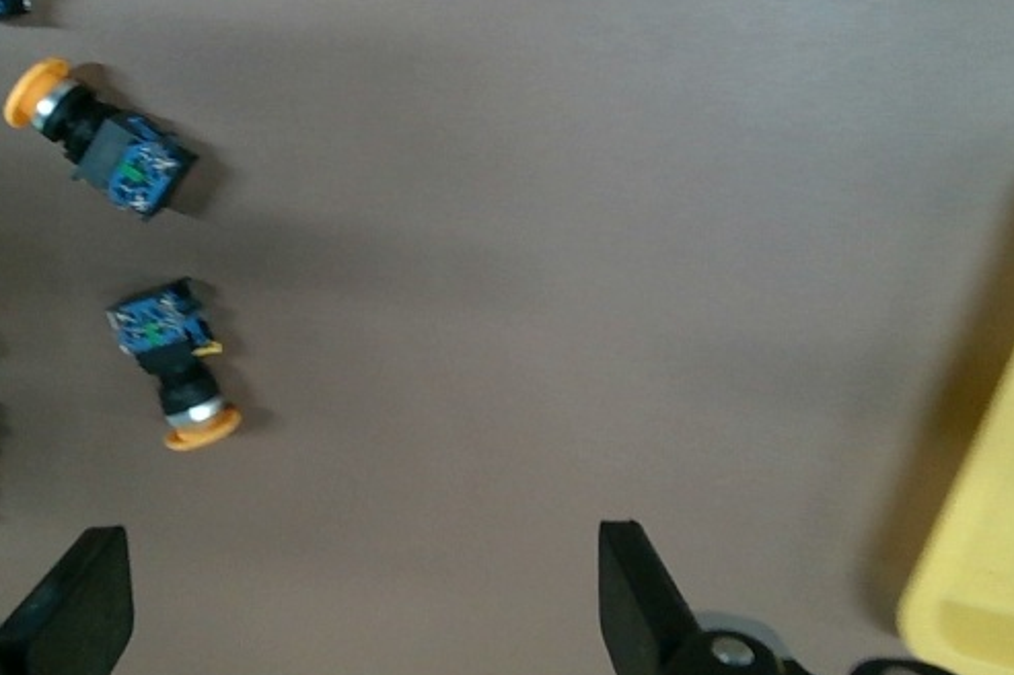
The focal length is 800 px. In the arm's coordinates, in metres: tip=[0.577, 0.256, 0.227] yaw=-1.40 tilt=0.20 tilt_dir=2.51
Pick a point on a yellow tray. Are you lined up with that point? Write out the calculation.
Yellow tray: at (986, 599)
Spot straight below the gripper: (458, 253)
Gap right in the image ≈ 0.266 m
Gap up in the image ≈ -0.176 m
Image right, in the arm's axes = (cos(yaw), sin(yaw)) = (cos(-1.40), sin(-1.40)) = (0.170, -0.985)
Image up, in the arm's axes = (-sin(yaw), cos(yaw)) = (0.985, 0.170)
Move = gap right · image right + gap up · image up = 0.266 · (0.170, -0.985) + (-0.176) · (0.985, 0.170) = (-0.128, -0.292) m
Goal = tip + move = (0.577, 0.256) + (-0.128, -0.292) = (0.449, -0.036) m
Distance to move = √((-0.128)² + (-0.292)²) = 0.319 m
Lined up (within 0.02 m)? 0.319 ≥ 0.02, so no
